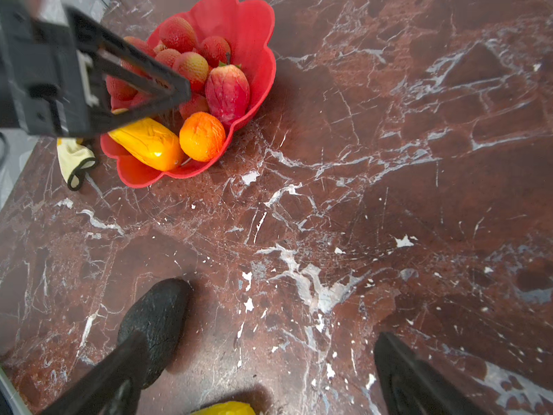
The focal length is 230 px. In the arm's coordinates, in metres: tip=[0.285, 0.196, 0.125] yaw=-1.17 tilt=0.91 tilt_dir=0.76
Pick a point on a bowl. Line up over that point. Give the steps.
Bowl: at (243, 22)
Where the gripper would land: (314, 322)
Offset right in the image ~ -0.048 m
Offset up in the image ~ 0.314 m
Image right, in the arm's axes = (cos(yaw), sin(yaw)) = (cos(-1.17), sin(-1.17)) = (0.390, -0.921)
Image up, in the arm's axes = (-sin(yaw), cos(yaw)) = (0.921, 0.390)
Move = offset right * image right + offset up * image up = -0.048 * (0.390, -0.921) + 0.314 * (0.921, 0.390) = (0.270, 0.167) m
Goal = tip + move = (0.285, 0.196) + (0.270, 0.167) = (0.555, 0.363) m
Length of the move = sqrt(0.270**2 + 0.167**2) = 0.317 m
Already lined up (within 0.02 m)? 0.317 >= 0.02, so no
